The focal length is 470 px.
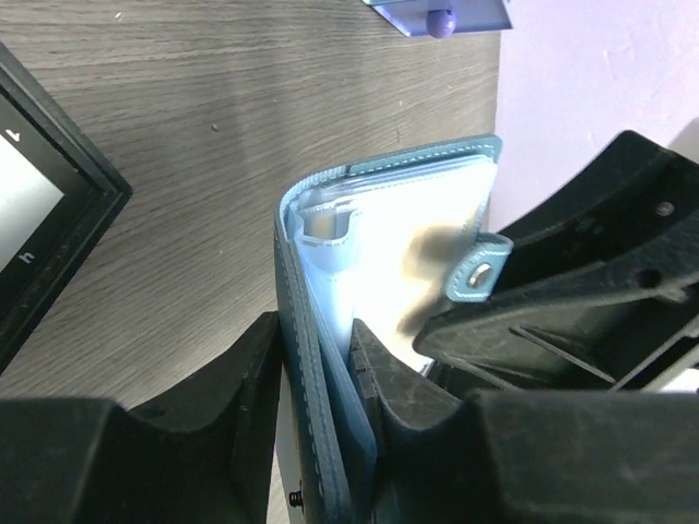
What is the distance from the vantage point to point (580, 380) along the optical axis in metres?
0.19

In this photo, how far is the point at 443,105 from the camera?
46.4cm

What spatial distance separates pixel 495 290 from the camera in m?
0.20

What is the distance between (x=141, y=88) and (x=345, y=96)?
0.500 ft

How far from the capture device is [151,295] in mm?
172

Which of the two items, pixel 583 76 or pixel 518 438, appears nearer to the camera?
pixel 518 438

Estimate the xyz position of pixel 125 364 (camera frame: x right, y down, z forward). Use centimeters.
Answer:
(-8.2, 3.7, 16.5)

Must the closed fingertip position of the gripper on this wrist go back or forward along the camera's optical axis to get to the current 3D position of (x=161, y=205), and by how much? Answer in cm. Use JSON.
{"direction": "forward", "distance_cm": 2.2}

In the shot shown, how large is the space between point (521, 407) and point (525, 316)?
143 mm

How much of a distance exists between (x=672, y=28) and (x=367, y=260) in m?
0.66

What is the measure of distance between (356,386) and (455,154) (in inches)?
3.36

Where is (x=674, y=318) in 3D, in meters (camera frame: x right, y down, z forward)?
(0.114, 0.020, 0.173)

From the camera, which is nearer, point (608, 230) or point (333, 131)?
point (608, 230)

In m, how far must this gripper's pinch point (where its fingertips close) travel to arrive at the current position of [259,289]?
0.09

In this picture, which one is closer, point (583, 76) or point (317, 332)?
point (317, 332)

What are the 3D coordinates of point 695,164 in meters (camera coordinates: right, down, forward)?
(0.130, -0.037, 0.185)

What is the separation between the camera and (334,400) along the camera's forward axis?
9.1 centimetres

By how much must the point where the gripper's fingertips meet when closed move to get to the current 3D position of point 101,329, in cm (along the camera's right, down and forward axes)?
(-7.1, 0.4, 0.5)

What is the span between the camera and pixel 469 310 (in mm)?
169

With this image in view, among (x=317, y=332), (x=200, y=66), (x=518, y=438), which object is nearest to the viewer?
(x=518, y=438)

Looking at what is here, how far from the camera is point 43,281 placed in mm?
113

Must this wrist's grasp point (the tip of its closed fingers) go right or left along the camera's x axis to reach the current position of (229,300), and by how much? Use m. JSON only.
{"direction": "left", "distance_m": 0.042}

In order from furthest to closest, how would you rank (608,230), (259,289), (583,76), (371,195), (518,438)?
(583,76) > (259,289) > (608,230) > (371,195) > (518,438)

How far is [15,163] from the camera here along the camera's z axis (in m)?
0.10

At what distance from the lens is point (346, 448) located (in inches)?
3.26

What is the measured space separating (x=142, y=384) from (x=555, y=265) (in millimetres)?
174

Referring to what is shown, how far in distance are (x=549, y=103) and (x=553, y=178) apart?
108 mm
